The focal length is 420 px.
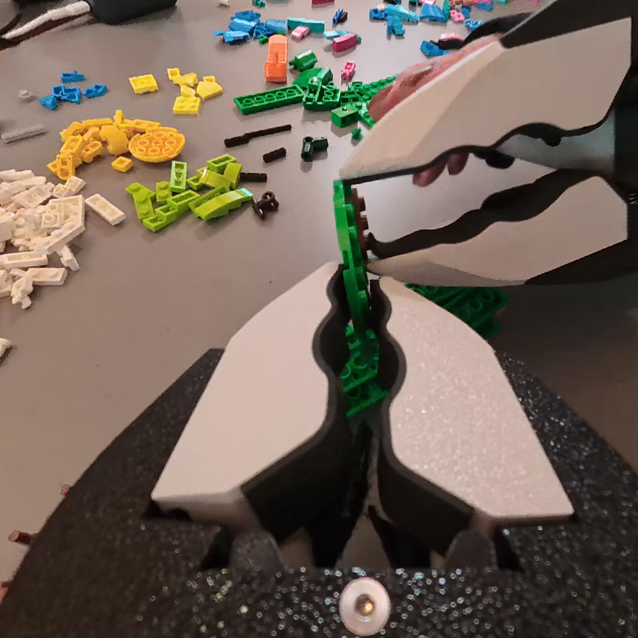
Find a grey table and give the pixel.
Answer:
(161, 299)

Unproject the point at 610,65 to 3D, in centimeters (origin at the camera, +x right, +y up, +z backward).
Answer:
(8.6, 7.4, -11.5)

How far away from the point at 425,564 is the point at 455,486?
9.4 centimetres

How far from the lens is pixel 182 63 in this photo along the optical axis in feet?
1.107

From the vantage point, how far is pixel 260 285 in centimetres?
21.0

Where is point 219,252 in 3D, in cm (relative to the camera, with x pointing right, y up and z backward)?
(-4.9, 3.4, -22.3)

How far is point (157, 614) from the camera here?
5.1 cm

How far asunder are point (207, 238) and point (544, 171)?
0.211 metres

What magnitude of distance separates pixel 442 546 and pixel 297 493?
27 millimetres

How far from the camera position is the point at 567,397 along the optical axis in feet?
0.561

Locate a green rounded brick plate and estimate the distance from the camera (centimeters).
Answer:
(349,239), 11.7 centimeters

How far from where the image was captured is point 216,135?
284 mm

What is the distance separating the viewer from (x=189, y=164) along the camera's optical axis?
26.5 cm

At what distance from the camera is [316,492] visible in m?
0.071

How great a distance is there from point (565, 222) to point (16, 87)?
36.8 centimetres

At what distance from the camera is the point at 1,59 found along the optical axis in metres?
0.338
